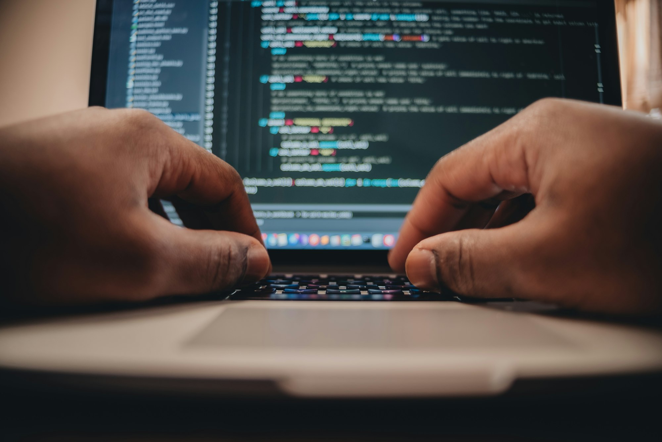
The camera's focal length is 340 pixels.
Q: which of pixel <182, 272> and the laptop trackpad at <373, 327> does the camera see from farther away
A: Pixel <182, 272>
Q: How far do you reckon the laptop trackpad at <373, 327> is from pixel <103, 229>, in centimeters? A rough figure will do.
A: ~12 centimeters
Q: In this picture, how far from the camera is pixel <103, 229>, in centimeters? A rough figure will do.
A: ~15 centimeters
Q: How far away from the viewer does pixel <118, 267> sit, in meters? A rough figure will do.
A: ~0.15 meters
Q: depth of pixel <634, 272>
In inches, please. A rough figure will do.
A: ~6 inches
